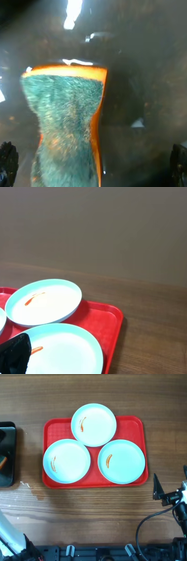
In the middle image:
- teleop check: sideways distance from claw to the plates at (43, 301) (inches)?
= 7.1 left
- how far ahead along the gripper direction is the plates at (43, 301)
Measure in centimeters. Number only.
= 30.4
